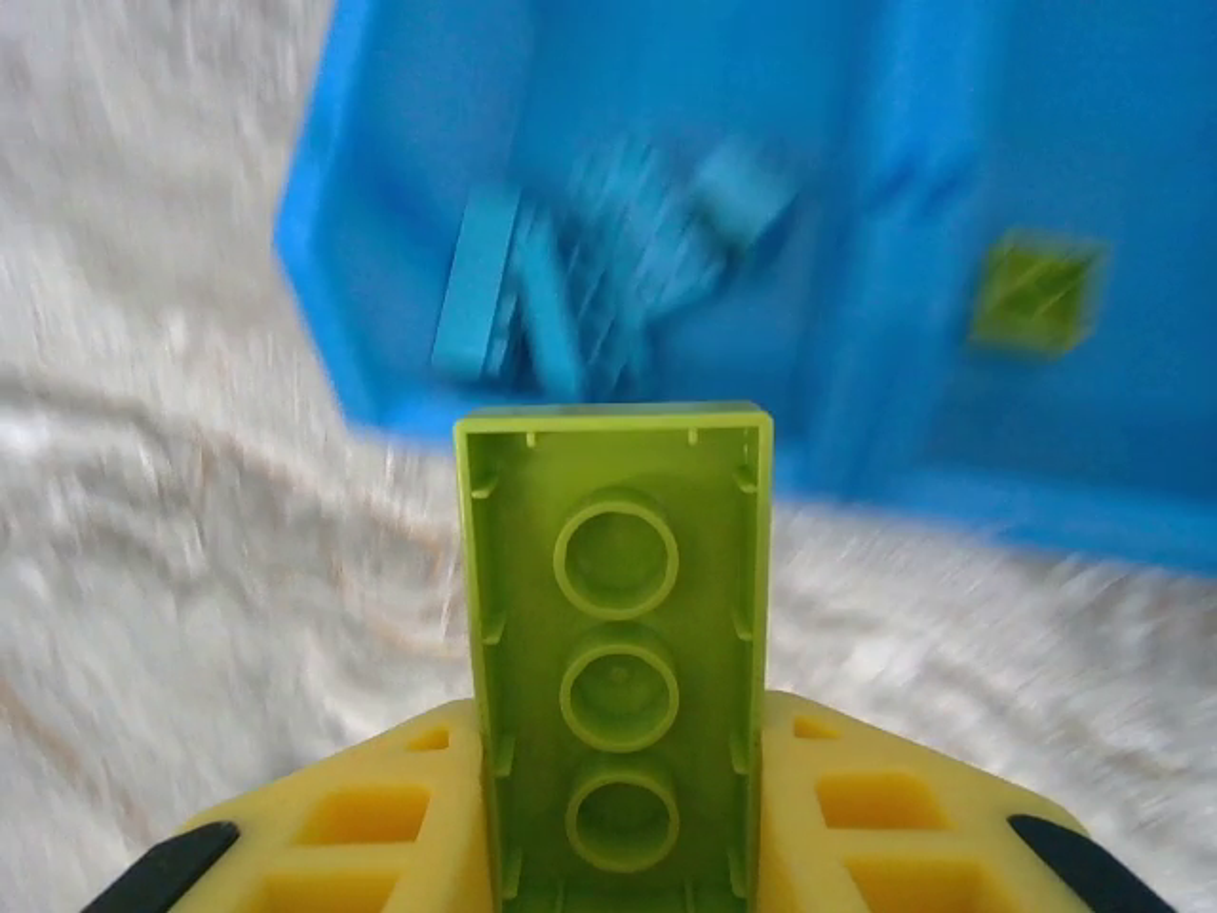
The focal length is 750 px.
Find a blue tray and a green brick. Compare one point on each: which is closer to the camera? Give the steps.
Blue tray: at (947, 124), depth ≈ 16.3 cm
Green brick: at (615, 522), depth ≈ 8.0 cm
Comparison: 8.0 < 16.3
Closer to the camera: green brick
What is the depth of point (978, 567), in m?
0.251
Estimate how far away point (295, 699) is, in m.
0.276
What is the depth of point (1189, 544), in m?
0.195
